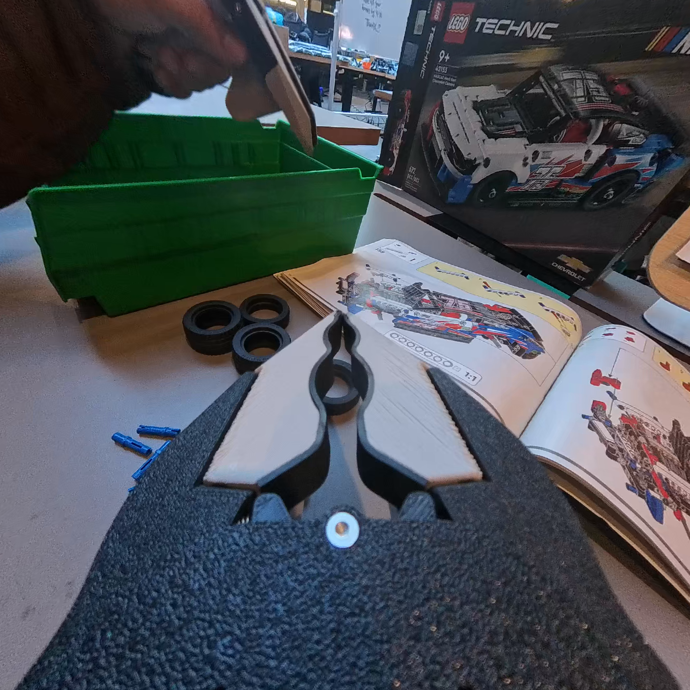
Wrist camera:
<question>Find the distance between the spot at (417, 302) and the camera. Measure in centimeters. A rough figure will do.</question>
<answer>about 29cm</answer>
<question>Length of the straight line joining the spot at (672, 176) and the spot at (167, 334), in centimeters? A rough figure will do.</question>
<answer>about 52cm</answer>
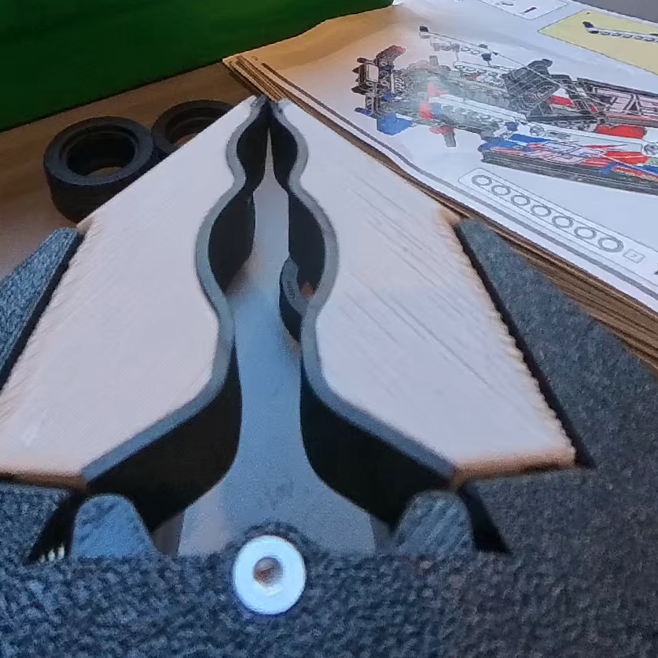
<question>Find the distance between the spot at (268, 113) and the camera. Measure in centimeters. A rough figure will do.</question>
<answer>about 13cm</answer>
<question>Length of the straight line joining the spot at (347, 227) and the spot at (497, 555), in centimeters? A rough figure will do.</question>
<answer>about 5cm</answer>
